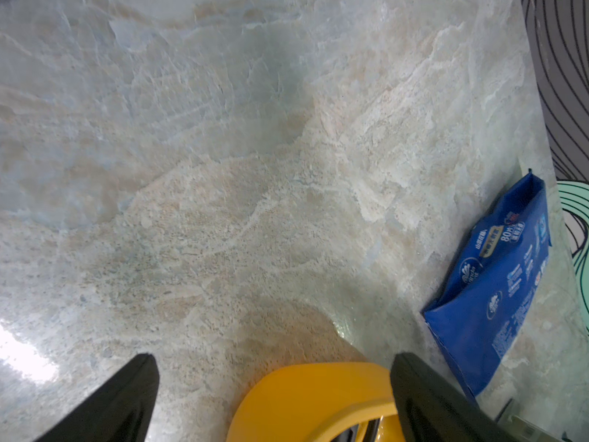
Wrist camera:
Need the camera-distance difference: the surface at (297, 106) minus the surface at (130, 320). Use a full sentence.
The front-to-back separation from the surface at (130, 320) back to the surface at (297, 106) is 0.049 m.

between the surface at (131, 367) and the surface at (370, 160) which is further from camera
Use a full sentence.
Of the pair the surface at (131, 367) and the surface at (370, 160), the one farther out is the surface at (370, 160).

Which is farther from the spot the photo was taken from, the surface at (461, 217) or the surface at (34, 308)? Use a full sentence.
Checking the surface at (461, 217) against the surface at (34, 308), the farther from the camera turns out to be the surface at (461, 217).

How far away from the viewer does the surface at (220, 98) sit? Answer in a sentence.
The distance between the camera and the surface at (220, 98) comes out to 0.141 m.

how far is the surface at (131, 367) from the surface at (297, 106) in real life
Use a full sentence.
The surface at (131, 367) lies at a distance from the surface at (297, 106) of about 0.159 m.

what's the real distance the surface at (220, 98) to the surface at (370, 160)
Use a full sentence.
A straight line from the surface at (220, 98) to the surface at (370, 160) would be 0.122 m long.

